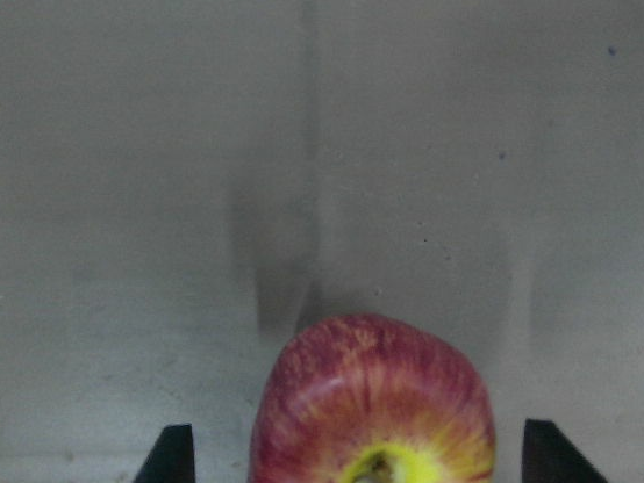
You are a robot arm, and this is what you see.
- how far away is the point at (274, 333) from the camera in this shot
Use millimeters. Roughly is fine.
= 184
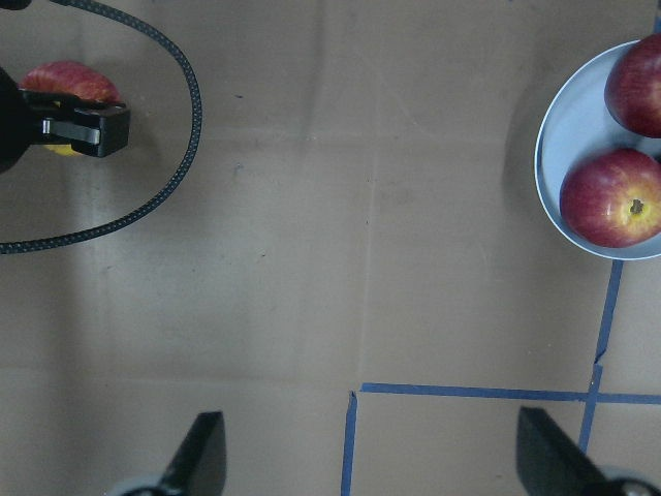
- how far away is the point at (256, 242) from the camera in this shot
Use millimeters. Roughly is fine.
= 437
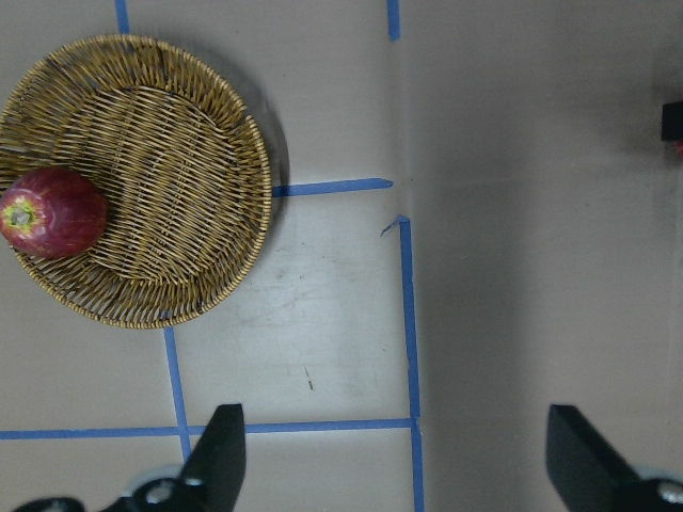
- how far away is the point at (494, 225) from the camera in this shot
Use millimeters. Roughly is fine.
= 444
